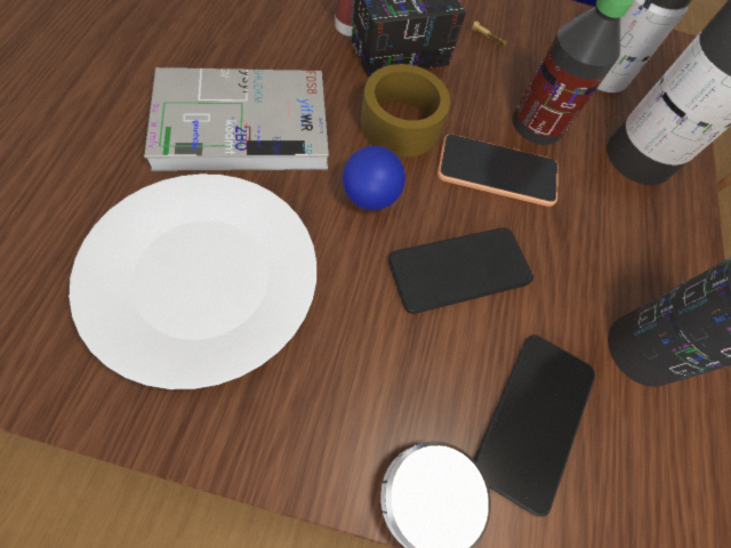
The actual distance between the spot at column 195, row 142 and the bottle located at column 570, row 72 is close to 40.5 centimetres.
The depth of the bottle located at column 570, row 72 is 48.2 centimetres.
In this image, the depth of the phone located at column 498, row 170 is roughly 53.9 centimetres.
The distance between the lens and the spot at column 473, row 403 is 42.6 centimetres.
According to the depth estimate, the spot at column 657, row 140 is 51.2 centimetres from the camera.
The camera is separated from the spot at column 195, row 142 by 49.0 centimetres.
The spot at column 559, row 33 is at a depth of 48.1 centimetres.
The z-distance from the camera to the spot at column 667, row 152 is 51.6 centimetres.
